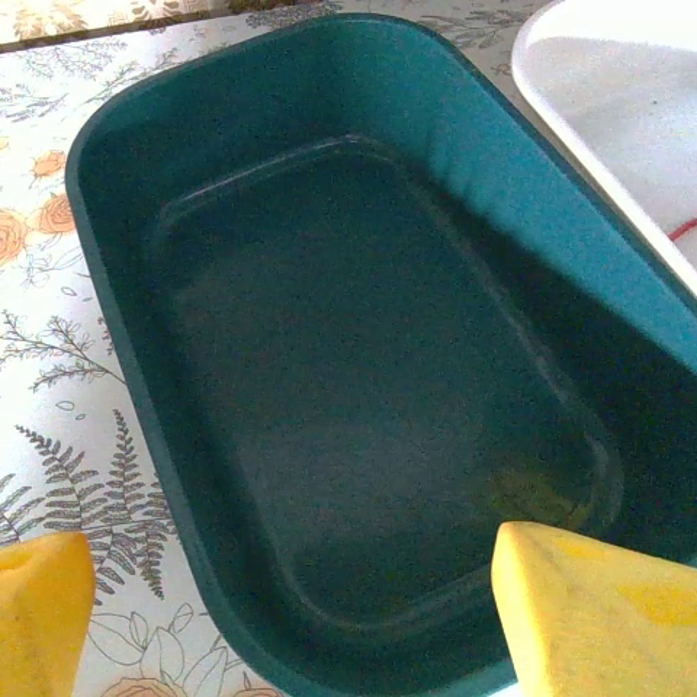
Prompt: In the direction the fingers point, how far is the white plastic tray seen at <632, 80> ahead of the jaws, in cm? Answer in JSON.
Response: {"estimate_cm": 24.3}

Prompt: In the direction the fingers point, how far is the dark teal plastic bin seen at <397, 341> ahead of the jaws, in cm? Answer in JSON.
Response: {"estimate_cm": 14.6}

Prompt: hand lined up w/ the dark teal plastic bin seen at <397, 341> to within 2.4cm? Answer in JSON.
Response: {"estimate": false}

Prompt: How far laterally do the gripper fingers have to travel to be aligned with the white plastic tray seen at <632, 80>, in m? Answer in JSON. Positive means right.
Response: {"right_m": 0.174}

